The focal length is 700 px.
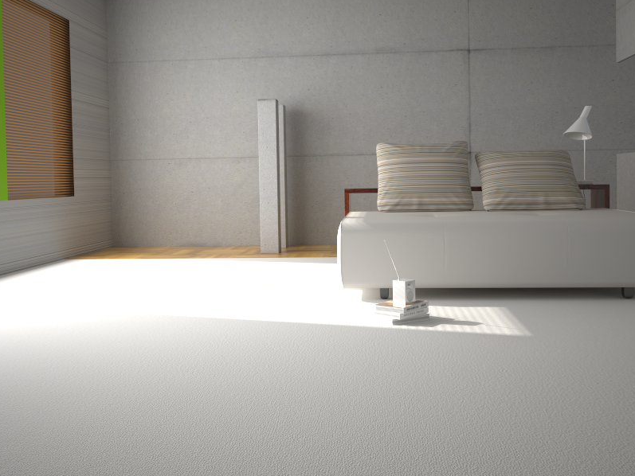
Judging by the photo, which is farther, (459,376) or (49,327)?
(49,327)

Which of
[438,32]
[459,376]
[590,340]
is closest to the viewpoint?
[459,376]

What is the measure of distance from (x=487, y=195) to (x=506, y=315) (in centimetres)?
183

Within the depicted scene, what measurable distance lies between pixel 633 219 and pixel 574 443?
9.02 feet

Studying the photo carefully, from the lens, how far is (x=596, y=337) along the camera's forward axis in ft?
11.5

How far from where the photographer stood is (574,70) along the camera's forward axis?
8202 mm

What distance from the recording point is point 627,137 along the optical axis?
8213 millimetres

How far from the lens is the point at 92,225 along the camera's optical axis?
823 centimetres

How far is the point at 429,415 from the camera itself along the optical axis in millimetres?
2417

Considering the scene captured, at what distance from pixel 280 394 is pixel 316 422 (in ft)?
1.11

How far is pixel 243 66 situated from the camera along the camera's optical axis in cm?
854

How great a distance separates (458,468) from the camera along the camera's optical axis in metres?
1.98

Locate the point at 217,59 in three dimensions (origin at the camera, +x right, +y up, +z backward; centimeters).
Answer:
(-123, 220, -856)

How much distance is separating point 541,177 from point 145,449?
4382 mm

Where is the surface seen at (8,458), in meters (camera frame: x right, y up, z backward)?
(-0.91, -0.65, -2.10)

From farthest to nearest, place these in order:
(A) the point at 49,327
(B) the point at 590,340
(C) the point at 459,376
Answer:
1. (A) the point at 49,327
2. (B) the point at 590,340
3. (C) the point at 459,376

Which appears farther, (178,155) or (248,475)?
(178,155)

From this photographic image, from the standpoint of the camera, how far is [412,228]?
4571 mm

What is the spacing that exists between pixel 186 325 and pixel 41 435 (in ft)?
5.52

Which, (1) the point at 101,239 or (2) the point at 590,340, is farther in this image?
(1) the point at 101,239

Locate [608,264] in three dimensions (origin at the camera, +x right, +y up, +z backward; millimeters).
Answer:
(1834, -166, -4468)

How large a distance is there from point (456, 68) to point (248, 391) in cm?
647

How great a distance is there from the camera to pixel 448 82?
8341 mm
